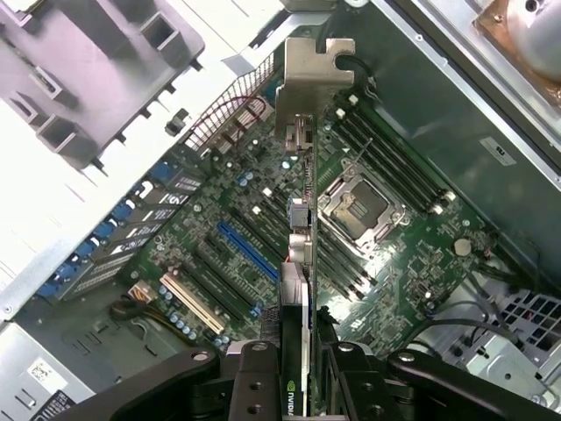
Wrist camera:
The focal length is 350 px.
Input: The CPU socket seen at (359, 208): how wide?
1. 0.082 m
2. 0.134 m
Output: 1
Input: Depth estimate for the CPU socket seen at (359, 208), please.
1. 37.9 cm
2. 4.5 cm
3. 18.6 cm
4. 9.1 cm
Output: 1
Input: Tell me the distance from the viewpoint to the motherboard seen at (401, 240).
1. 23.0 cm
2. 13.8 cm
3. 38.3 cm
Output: 3
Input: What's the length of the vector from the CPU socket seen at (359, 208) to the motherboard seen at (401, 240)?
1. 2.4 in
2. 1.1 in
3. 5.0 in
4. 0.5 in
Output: 1
